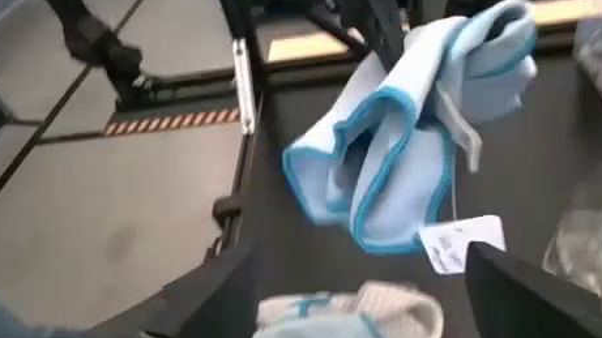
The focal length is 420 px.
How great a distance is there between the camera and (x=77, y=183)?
1.986m

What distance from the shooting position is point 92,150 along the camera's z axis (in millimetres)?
2141

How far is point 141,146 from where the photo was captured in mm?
2089

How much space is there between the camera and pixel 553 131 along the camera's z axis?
56.9cm

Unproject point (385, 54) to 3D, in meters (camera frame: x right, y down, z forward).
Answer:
(0.048, -0.065, 0.239)

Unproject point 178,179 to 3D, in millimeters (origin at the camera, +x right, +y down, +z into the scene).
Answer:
(-528, 47, 1867)

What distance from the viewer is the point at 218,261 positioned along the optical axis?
0.090m

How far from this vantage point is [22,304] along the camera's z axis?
5.095 feet

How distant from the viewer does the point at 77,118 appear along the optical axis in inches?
93.66

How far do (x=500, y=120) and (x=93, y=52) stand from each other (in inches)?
25.30

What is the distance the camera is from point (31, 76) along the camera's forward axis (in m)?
2.806

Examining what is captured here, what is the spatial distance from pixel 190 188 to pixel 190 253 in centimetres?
34.1

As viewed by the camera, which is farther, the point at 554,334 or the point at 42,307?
the point at 42,307

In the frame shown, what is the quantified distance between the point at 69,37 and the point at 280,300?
21.78 inches

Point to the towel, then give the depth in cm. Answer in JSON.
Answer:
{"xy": [411, 128], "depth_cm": 18.3}

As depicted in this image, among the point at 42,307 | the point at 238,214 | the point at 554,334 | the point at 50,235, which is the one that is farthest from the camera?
the point at 50,235

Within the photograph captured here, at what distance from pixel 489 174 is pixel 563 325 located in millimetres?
516

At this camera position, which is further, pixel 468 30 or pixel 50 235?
pixel 50 235
